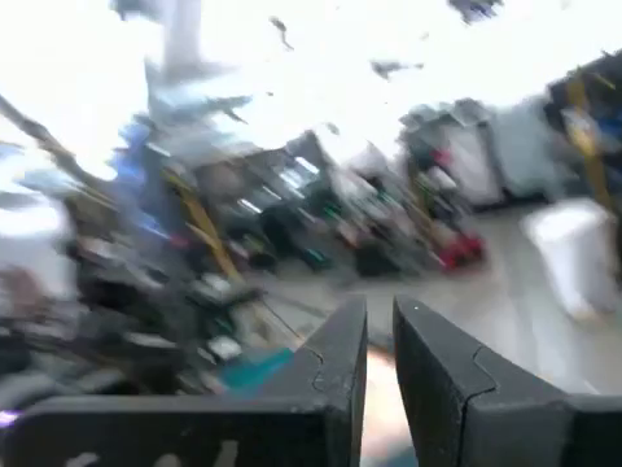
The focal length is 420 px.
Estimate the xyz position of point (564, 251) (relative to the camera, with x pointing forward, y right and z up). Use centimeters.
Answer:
(234.2, 149.0, -10.3)

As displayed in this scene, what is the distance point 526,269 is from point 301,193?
246.6 centimetres

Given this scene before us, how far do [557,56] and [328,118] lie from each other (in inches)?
85.99

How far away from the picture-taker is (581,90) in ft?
7.857

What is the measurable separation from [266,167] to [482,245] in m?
2.491

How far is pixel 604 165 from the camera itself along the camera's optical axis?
2409mm

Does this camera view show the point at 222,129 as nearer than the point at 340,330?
No

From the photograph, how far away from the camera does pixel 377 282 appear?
4.850 meters

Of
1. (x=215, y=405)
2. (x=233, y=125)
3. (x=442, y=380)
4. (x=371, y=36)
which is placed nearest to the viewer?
(x=215, y=405)

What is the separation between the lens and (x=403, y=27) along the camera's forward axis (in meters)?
3.866

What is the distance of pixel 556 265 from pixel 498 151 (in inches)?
89.42

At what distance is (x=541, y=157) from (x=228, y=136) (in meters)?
3.305

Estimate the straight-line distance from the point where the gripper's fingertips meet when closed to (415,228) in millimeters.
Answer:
4571

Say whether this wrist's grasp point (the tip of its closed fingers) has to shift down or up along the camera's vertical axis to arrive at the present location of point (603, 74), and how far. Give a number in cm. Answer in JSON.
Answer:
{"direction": "up", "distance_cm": 95.1}

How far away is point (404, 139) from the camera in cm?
444.4

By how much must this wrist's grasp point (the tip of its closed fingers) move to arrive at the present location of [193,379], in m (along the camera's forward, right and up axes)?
(0.615, -0.216, -0.228)

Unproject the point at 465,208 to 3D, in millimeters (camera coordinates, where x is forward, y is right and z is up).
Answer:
(4714, 1791, 292)

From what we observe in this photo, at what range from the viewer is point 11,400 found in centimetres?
93.0

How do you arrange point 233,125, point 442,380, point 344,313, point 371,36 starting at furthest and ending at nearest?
point 233,125, point 371,36, point 344,313, point 442,380

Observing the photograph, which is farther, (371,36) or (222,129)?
(222,129)

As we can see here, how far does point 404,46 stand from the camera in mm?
3948

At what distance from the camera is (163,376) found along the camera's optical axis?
0.682 m

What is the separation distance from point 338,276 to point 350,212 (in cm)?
78.1

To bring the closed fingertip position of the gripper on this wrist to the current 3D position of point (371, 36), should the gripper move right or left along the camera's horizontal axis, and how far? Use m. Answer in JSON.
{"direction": "right", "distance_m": 0.563}

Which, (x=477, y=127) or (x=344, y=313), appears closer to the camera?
(x=344, y=313)

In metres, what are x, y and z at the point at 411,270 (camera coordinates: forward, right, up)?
(4.666, 1.139, -0.417)

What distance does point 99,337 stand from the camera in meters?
0.579
